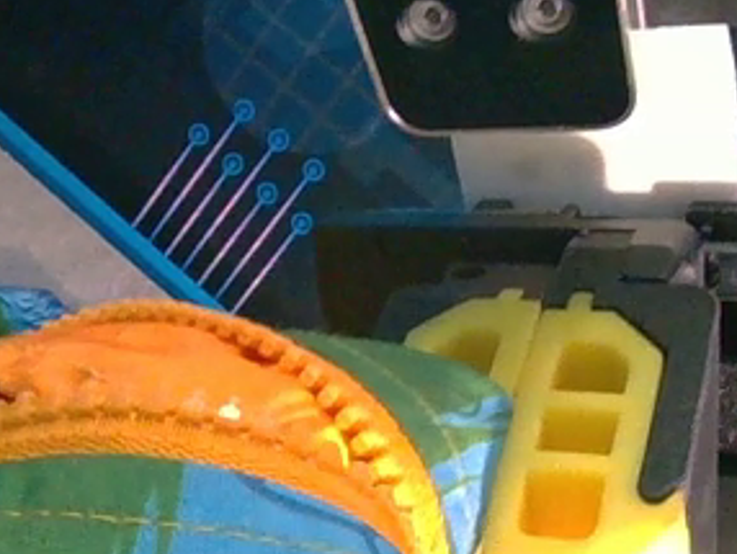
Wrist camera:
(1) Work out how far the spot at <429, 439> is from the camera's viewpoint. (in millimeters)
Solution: 119 mm
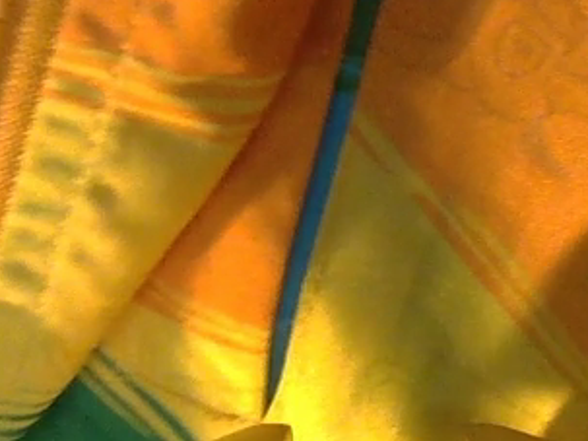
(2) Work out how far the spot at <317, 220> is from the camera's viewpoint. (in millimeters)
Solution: 102 mm
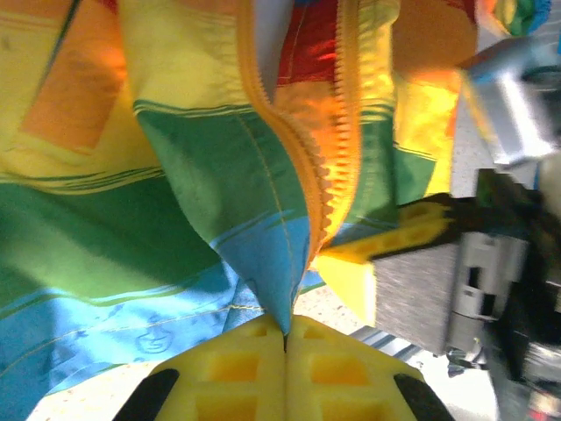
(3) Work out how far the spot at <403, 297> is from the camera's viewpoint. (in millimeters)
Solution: 147 mm
